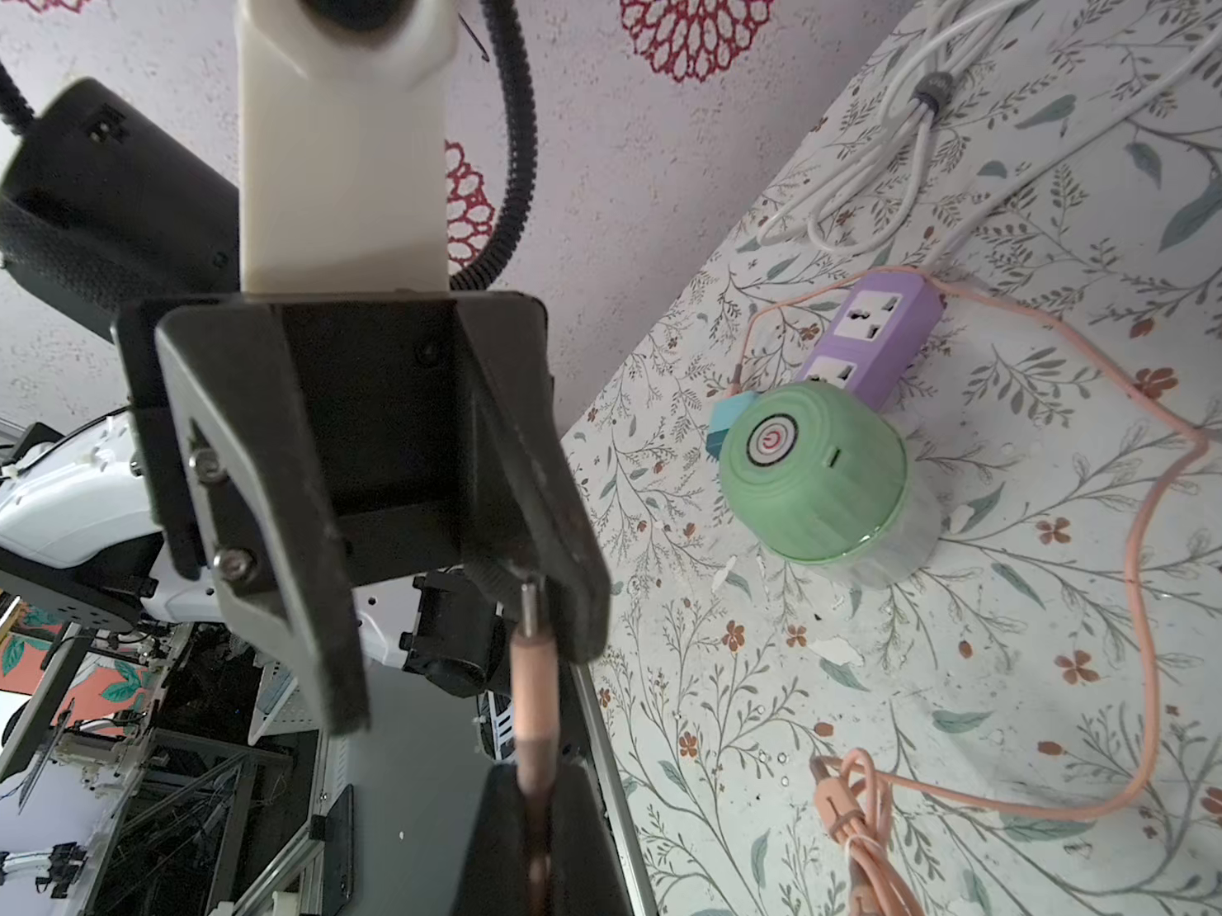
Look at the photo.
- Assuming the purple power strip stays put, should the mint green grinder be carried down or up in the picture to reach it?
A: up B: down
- A
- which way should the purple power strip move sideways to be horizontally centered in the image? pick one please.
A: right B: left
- B
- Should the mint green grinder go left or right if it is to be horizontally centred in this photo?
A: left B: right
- A
